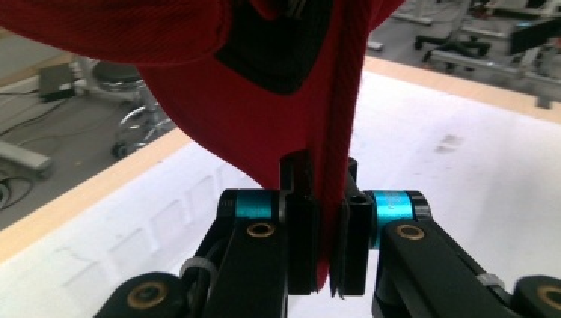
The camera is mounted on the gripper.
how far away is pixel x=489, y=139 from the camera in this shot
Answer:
447 millimeters
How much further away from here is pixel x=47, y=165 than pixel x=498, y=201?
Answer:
999 millimeters
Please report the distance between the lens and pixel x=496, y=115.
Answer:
490 millimeters
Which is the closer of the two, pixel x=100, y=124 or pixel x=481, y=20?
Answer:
pixel x=100, y=124
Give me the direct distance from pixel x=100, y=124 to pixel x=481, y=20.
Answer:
2905 millimeters
